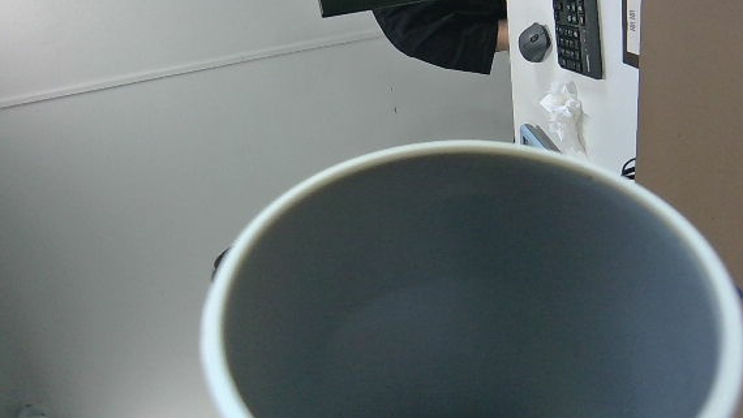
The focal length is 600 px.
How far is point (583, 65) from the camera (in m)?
1.020
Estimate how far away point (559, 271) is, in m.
0.136
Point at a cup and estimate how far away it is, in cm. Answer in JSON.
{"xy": [456, 293], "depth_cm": 14.6}
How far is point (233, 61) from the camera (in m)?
2.513
